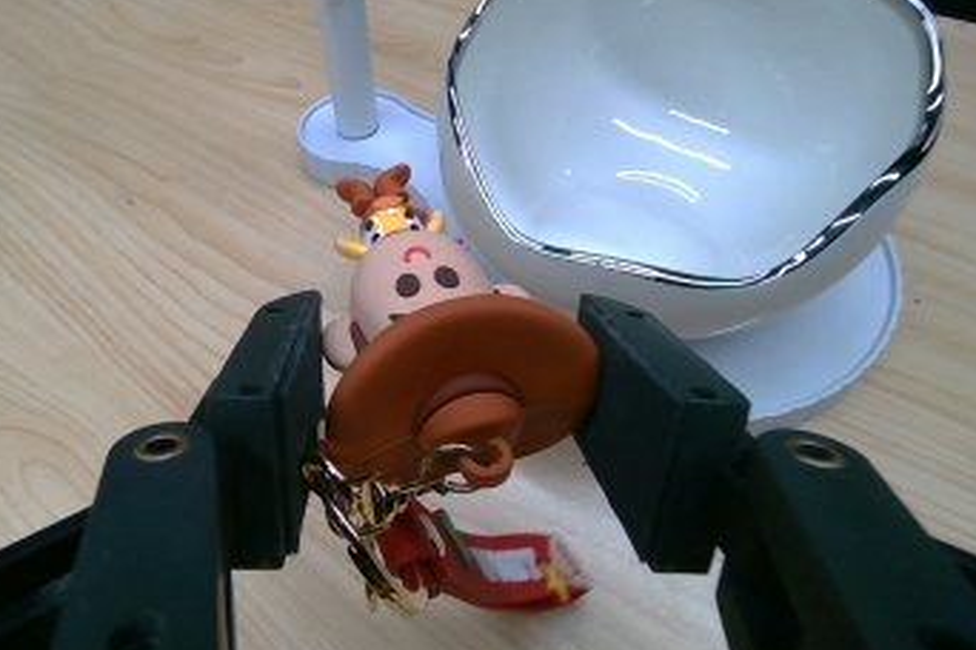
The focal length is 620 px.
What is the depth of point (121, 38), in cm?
39.2
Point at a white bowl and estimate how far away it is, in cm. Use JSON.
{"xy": [686, 121], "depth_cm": 23.2}
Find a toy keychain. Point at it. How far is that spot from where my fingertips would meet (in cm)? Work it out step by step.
Where the fingertips would meet: at (447, 358), depth ≈ 11.2 cm
Toy keychain: at (469, 366), depth ≈ 8.3 cm
Ahead = object depth − fingertip depth = 8.3 − 11.2 = -2.9 cm
Right of the fingertips ≈ 0.1 cm
Down from the fingertips ≈ -0.1 cm
Straight-line distance = √(ahead² + right² + down²) = √((-2.9)² + 0.1² + (-0.1)²) = 2.9 cm
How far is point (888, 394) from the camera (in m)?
0.21
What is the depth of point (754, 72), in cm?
20.9
